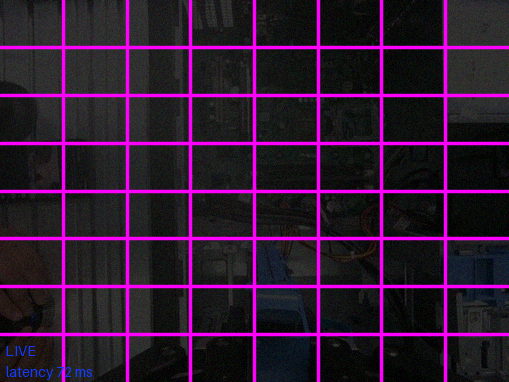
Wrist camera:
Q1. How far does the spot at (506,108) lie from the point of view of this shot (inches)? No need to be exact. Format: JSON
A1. {"estimate_in": 11}

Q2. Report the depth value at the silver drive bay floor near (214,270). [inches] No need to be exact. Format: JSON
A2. {"estimate_in": 17}

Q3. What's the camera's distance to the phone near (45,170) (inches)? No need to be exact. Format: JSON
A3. {"estimate_in": 16}

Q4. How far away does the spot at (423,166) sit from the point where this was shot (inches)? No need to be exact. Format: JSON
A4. {"estimate_in": 17}

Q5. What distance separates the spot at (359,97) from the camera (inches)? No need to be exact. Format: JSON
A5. {"estimate_in": 17}

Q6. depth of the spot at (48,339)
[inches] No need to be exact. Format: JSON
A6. {"estimate_in": 16}

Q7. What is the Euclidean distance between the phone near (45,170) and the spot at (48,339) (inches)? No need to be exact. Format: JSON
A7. {"estimate_in": 9}

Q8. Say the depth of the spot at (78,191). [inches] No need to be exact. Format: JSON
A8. {"estimate_in": 16}

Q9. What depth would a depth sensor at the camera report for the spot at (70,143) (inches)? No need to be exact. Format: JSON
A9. {"estimate_in": 16}

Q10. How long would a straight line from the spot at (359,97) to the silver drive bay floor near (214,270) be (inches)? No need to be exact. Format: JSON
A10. {"estimate_in": 12}

